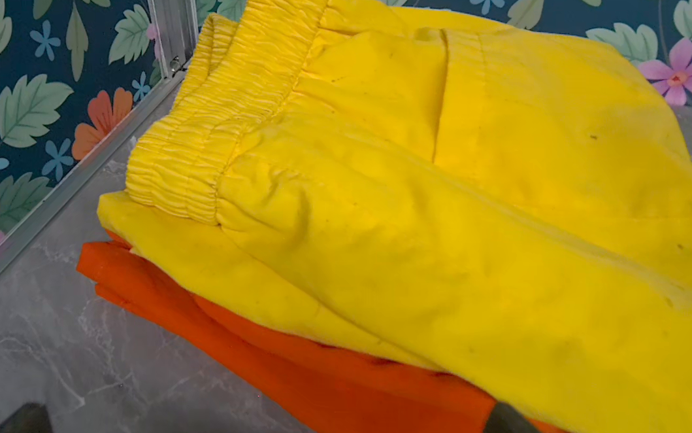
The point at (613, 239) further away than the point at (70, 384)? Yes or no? yes
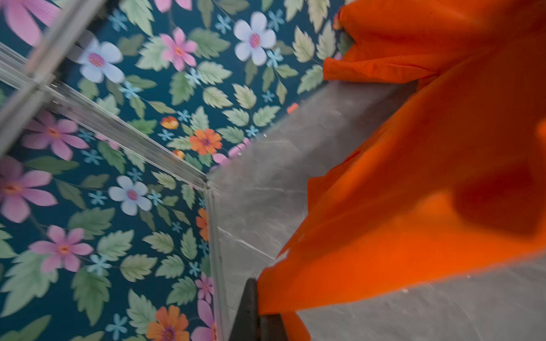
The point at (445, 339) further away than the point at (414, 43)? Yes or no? no
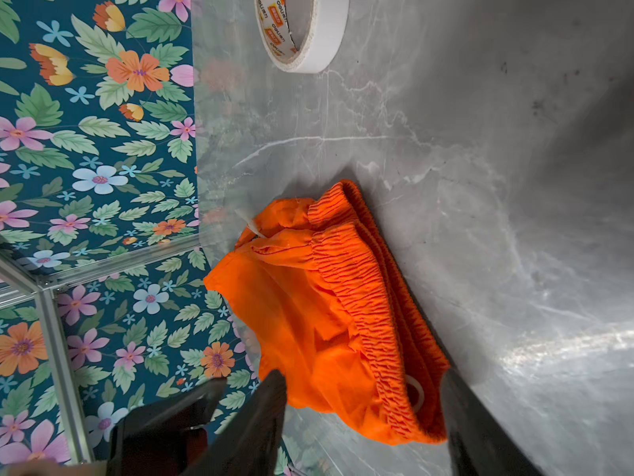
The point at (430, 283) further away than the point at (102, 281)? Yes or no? no
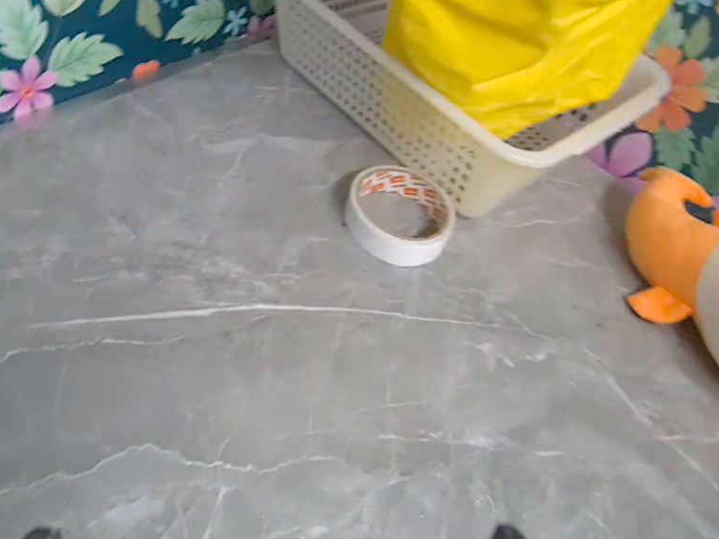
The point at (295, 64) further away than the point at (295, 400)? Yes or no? yes
